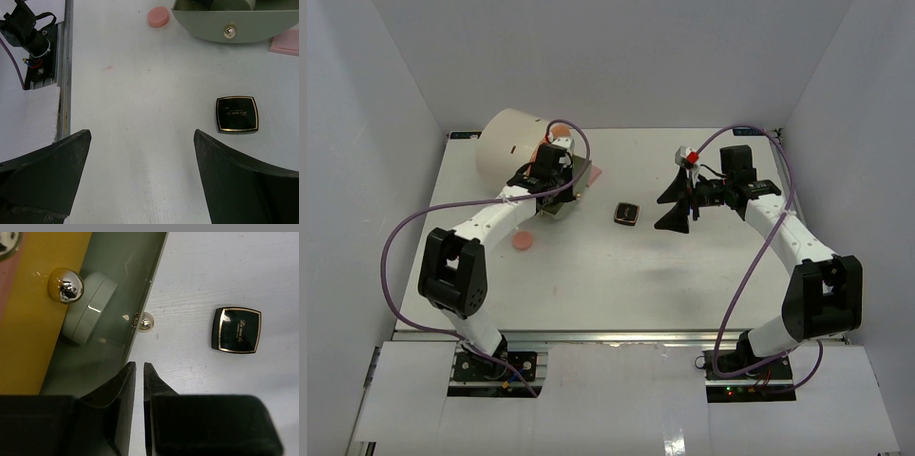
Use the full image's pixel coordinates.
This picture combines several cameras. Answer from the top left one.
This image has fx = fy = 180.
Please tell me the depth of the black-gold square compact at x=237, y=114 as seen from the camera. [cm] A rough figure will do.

roughly 31 cm

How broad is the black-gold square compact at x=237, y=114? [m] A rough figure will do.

roughly 0.07 m

